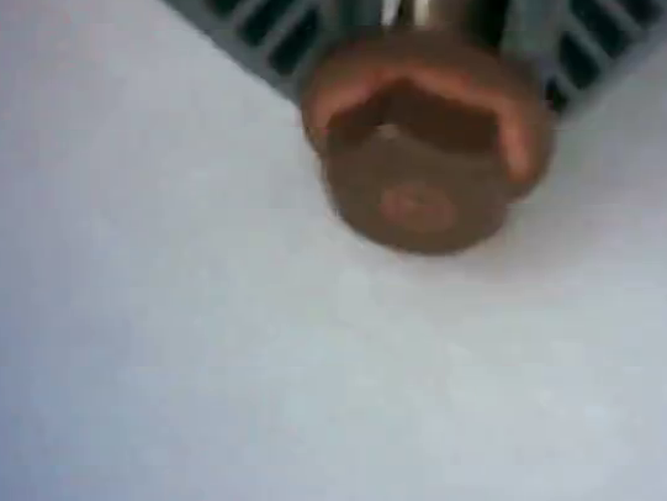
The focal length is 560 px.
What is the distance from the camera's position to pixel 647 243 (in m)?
0.141

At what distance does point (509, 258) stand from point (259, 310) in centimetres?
6.6

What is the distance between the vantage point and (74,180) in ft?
0.417

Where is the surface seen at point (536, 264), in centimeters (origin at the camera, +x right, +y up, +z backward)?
(5.2, -0.4, -14.3)

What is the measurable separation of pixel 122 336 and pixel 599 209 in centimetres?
12.6

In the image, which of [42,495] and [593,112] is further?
[42,495]

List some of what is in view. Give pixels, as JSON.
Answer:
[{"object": "copper bolt", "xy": [425, 138]}]

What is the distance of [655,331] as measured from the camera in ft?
0.504

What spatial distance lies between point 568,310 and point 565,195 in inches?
1.33

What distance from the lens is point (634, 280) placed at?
0.146 metres

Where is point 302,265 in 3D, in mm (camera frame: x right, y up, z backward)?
(-8, -4, -141)

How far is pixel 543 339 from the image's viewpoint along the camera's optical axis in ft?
0.506

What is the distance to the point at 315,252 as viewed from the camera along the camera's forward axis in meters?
0.139

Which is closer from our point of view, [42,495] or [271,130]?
[271,130]

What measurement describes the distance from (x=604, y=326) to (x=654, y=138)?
52 mm

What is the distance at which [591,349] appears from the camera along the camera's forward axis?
156 mm

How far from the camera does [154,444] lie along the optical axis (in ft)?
0.553
